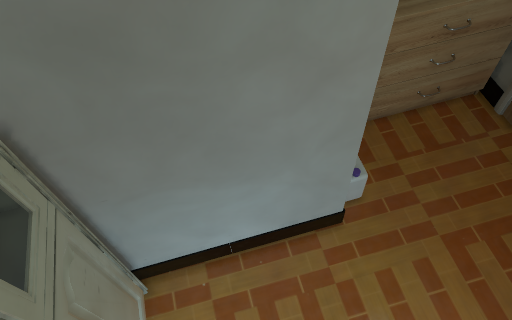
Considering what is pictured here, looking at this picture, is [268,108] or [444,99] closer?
[268,108]

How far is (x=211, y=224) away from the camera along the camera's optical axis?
175.4cm

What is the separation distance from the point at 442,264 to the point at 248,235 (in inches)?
38.41

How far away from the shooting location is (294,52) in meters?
1.072

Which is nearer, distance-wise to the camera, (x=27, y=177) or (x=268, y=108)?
(x=27, y=177)

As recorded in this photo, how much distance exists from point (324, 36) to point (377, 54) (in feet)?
0.682

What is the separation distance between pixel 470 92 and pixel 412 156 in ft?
2.154

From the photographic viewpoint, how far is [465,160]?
2.293 metres

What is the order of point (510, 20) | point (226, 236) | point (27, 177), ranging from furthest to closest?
point (510, 20), point (226, 236), point (27, 177)

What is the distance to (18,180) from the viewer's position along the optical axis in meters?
1.009

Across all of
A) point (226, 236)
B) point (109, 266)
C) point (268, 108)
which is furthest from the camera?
point (226, 236)

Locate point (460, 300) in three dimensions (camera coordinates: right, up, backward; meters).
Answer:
(0.965, -0.663, -1.867)

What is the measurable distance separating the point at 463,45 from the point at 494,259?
111.7 cm

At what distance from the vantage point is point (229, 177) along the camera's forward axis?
4.874 ft

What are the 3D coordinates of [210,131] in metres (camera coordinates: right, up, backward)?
(-0.143, 0.090, -1.243)

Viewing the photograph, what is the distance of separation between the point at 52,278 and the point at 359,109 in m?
1.068

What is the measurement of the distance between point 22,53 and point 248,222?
3.951 feet

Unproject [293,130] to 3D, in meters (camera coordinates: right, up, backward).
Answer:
(0.129, 0.101, -1.356)

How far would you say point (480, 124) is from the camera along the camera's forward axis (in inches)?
95.69

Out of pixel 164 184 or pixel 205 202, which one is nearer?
pixel 164 184

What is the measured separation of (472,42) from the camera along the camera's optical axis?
2108 millimetres

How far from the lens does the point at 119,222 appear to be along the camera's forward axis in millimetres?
1533

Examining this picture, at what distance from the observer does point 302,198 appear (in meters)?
1.789
